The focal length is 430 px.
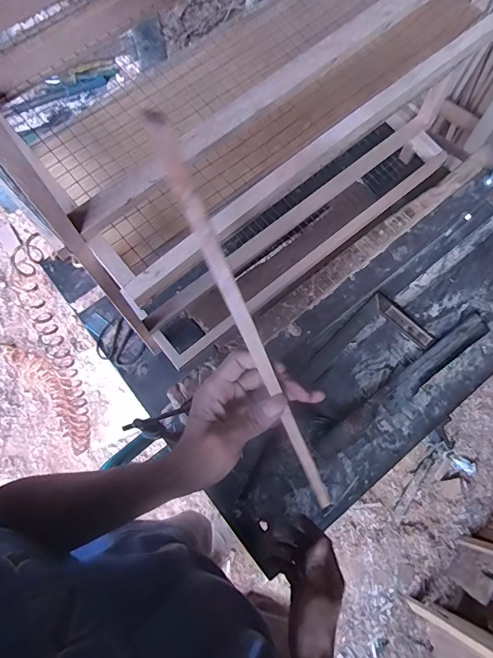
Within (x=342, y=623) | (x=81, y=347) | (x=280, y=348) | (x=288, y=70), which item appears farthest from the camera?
(x=81, y=347)

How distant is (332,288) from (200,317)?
0.829 ft

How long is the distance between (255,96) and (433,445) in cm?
131.4

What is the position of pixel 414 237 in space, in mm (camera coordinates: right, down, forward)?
(319, -174, 810)

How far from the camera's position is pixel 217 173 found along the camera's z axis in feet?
1.47

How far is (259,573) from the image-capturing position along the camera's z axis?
4.368ft

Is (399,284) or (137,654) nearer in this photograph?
(137,654)

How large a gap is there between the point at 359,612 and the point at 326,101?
1.36 meters

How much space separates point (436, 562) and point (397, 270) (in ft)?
3.37

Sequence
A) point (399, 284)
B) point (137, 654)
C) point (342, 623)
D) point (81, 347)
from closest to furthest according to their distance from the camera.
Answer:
point (137, 654)
point (399, 284)
point (342, 623)
point (81, 347)

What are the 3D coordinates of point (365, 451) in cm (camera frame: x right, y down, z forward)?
(20.4, 20.9, 72.9)

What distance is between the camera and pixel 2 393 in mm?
1551

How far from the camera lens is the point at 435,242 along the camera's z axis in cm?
86.0

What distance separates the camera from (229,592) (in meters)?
0.59

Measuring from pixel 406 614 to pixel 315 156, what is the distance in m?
1.40

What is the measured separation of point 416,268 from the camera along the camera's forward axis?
0.84m

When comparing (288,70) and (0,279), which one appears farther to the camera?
(0,279)

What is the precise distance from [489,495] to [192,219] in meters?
1.54

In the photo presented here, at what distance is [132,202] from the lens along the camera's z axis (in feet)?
1.31

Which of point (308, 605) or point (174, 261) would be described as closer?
point (174, 261)

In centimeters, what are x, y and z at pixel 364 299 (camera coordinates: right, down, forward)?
(22.7, -5.7, 81.9)

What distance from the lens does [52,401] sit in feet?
4.95

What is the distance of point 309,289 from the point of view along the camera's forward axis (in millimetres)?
762
